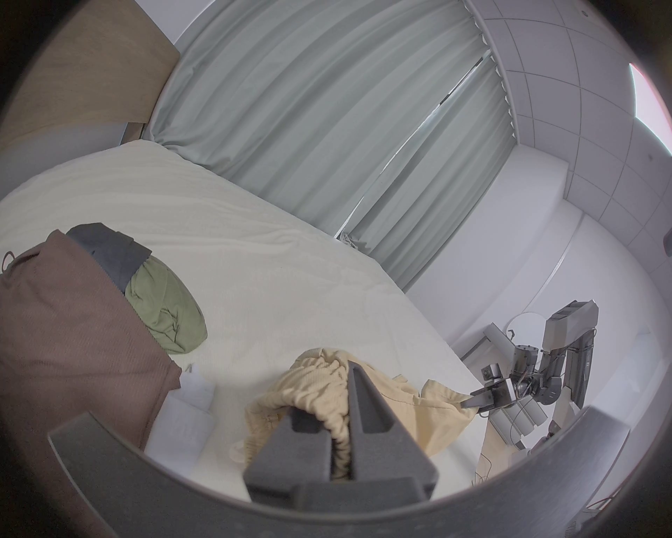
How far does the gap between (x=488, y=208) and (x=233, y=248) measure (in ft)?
8.52

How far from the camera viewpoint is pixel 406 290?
225.5 centimetres

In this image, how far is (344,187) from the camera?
1.20m

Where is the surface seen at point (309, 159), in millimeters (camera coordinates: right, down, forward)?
(-156, -670, 996)

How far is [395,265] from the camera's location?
6.181 ft

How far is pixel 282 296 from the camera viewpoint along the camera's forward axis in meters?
0.42

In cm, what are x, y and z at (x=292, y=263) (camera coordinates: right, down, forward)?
(-14.1, -1.8, 58.5)

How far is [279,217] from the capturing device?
921 mm

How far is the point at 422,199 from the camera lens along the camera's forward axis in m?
1.51

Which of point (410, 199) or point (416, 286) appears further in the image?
point (416, 286)

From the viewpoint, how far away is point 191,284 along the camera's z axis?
0.870 feet

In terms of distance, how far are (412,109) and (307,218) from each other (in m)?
1.12

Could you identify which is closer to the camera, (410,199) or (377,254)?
(410,199)

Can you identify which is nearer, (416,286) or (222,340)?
(222,340)

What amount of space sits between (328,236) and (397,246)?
82.7 cm

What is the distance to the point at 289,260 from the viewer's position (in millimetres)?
593

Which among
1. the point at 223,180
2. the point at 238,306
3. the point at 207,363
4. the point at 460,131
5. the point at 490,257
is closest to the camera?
the point at 207,363

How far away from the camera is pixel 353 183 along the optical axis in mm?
1203

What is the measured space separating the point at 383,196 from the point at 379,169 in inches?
9.56

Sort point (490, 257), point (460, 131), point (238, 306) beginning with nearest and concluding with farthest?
point (238, 306)
point (460, 131)
point (490, 257)

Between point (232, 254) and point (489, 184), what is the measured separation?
8.894ft

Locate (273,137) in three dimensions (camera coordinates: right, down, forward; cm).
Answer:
(-35.1, -74.4, 85.1)

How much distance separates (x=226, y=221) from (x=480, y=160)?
7.645ft
